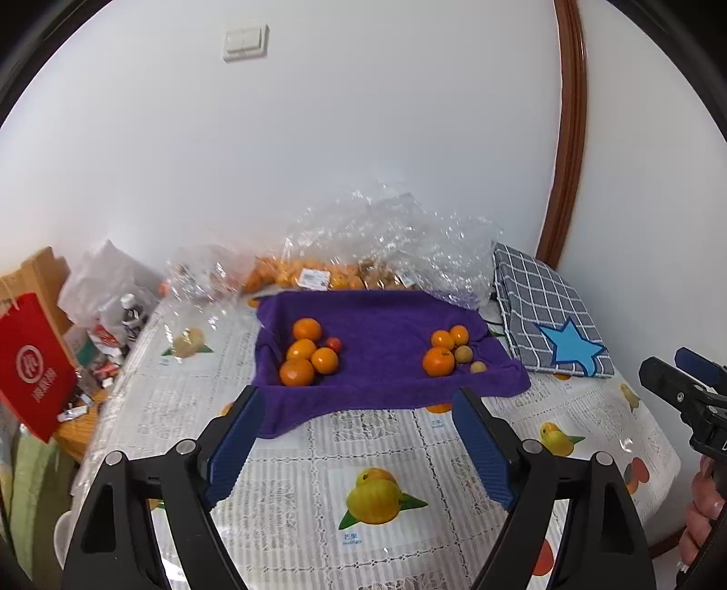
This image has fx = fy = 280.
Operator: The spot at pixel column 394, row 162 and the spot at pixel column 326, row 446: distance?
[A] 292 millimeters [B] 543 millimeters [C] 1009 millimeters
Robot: [B]
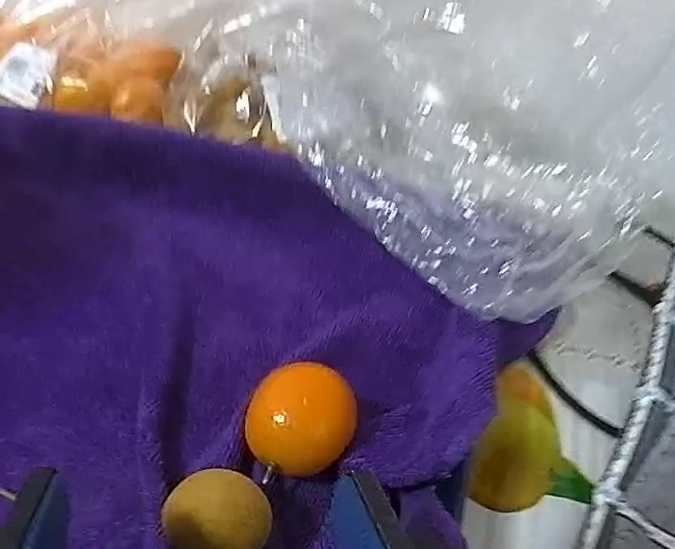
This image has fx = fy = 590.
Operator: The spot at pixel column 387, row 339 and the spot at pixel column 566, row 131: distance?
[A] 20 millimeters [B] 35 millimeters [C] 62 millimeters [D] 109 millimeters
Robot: [D]
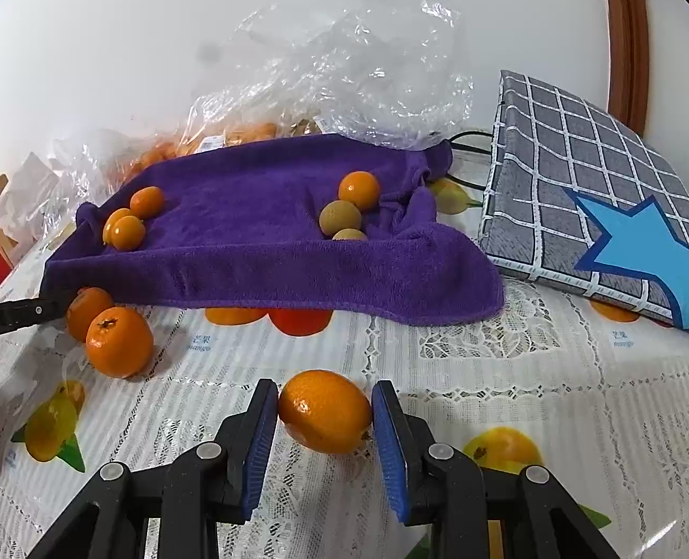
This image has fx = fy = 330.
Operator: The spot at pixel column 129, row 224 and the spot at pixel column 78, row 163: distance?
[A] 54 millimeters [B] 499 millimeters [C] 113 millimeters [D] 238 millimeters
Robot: [D]
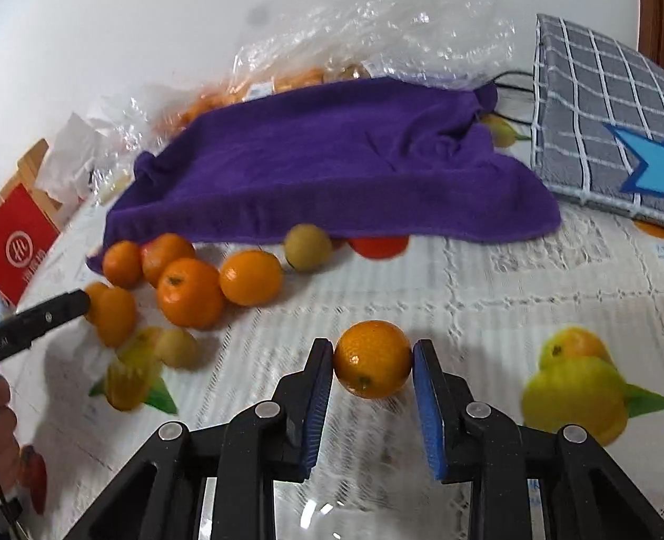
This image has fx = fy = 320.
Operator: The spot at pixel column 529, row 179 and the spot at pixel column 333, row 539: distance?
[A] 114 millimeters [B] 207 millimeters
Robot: [B]
